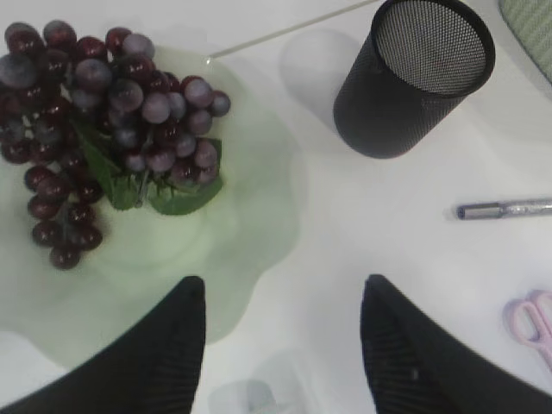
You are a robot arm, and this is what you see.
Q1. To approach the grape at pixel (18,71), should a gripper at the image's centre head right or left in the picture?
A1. Left.

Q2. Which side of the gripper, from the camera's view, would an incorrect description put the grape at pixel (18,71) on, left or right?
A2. Right.

